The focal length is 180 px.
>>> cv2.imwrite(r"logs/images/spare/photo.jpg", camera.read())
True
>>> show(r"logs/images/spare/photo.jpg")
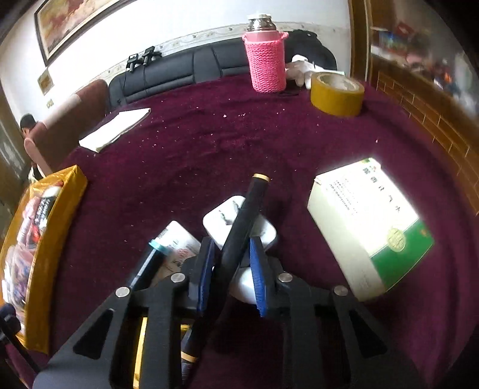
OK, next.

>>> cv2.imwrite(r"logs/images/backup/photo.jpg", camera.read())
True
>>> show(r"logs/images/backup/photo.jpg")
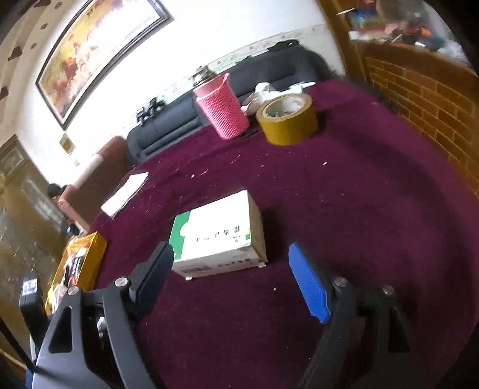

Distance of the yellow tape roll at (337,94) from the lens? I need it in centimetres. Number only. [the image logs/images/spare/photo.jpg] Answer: 23.9
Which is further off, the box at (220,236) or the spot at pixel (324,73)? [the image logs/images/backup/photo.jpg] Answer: spot at pixel (324,73)
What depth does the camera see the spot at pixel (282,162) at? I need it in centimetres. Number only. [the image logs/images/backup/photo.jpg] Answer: 27.6
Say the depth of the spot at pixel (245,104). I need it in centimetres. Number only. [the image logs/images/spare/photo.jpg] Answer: 32.9
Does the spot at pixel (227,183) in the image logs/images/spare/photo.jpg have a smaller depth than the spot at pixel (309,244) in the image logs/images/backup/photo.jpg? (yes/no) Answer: No.
